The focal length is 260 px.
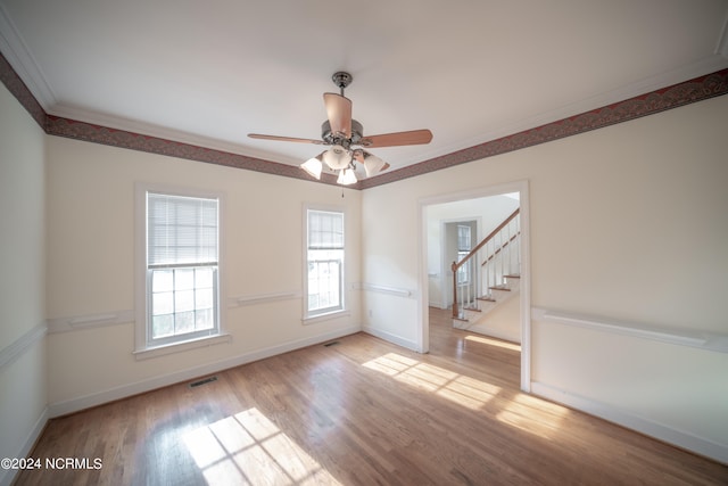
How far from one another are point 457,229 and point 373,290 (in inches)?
145

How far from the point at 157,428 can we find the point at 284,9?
3284 millimetres

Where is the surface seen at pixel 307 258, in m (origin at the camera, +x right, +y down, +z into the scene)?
(-0.88, 0.25, 4.07)

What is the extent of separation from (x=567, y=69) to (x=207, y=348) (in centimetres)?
446

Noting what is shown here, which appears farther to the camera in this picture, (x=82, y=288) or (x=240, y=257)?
(x=240, y=257)

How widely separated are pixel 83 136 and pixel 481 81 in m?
3.65

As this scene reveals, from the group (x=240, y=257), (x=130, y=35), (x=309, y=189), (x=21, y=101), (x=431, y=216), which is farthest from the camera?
(x=431, y=216)

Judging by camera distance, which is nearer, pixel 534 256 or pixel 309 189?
pixel 534 256

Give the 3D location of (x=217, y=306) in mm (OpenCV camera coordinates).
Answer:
(-1837, 800, 3281)

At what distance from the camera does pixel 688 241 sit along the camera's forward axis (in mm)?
1983

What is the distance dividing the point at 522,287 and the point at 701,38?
2.17m

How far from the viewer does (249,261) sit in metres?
3.52

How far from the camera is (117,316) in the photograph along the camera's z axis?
104 inches

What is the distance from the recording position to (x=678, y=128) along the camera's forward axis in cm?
202

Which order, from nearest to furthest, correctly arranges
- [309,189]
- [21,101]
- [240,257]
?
[21,101], [240,257], [309,189]

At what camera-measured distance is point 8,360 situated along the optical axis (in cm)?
169

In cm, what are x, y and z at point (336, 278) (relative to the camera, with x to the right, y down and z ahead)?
(-48, 61, 453)

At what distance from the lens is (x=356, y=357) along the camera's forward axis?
3.65 m

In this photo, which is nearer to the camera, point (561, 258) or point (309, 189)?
point (561, 258)

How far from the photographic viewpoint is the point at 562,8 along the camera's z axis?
144 cm

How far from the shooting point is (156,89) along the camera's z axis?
2156mm

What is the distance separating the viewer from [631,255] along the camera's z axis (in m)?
2.20

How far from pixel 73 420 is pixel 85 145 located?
8.32 feet
